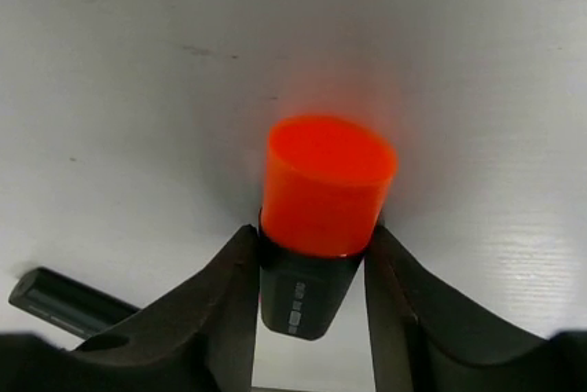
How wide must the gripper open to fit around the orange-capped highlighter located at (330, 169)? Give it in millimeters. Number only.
26

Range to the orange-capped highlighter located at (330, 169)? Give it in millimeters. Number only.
108

